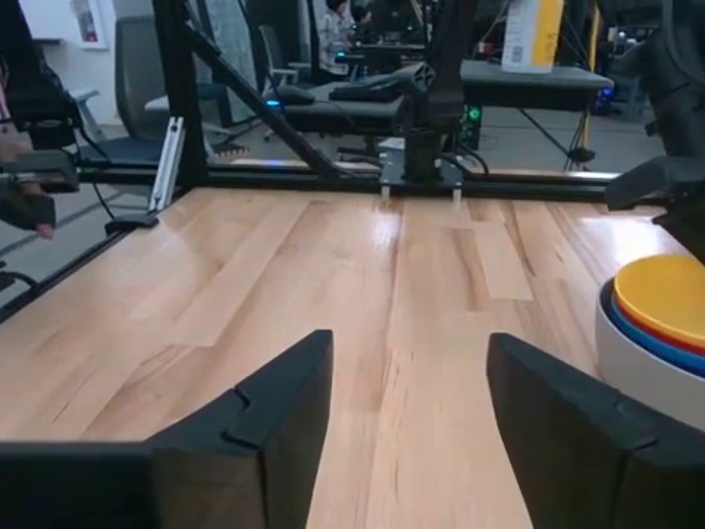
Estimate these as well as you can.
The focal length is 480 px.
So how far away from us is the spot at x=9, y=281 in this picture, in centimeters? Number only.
45.4
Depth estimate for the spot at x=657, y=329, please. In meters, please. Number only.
0.290
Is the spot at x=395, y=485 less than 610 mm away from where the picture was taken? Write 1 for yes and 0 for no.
1
